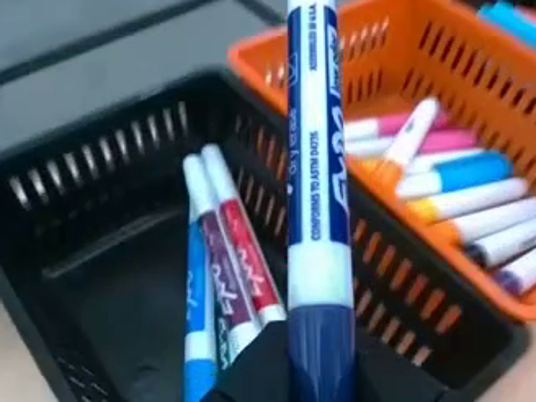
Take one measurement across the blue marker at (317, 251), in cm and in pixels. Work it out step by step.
Actual size ≈ 1.0 cm
Endpoints: (287, 252), (351, 250)
Size in pixels = √((351 - 287)² + (252 - 250)²) = 64 px
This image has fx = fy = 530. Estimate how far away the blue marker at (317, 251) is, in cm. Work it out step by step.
Depth = focal length × actual size / size in pixels = 530 × 1.0 / 64 = 8.3 cm
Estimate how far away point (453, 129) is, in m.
0.26
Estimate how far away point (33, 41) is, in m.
1.72
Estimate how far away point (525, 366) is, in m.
0.20
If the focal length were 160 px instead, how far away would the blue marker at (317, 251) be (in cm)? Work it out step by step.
Depth = focal length × actual size / size in pixels = 160 × 1.0 / 64 = 2.5 cm
